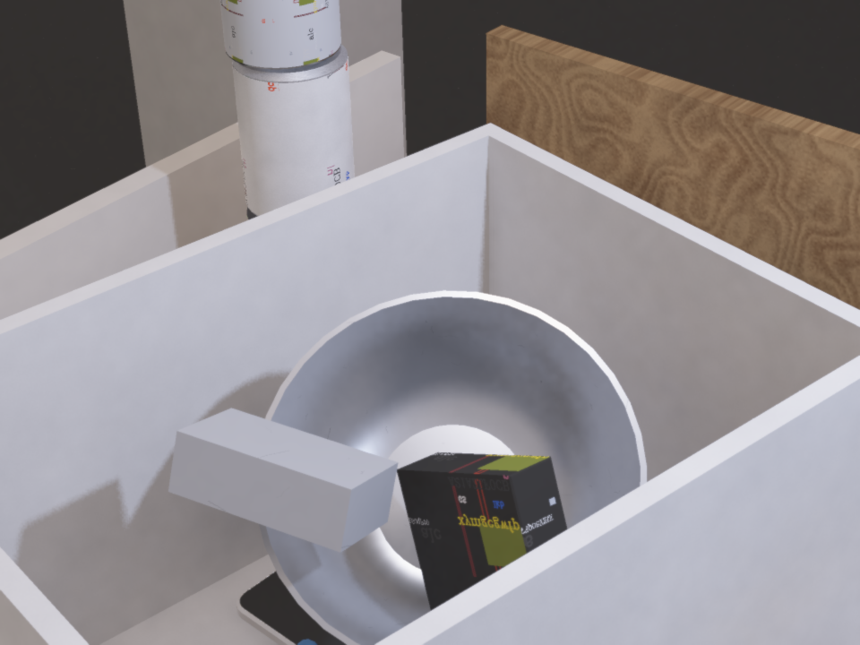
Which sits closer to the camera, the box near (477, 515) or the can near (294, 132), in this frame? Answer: box
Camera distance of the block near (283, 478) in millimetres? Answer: 716
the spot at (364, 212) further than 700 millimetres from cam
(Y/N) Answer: Y
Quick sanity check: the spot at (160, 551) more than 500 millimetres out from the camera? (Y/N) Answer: Y
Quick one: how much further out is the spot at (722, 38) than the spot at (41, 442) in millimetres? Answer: 2569
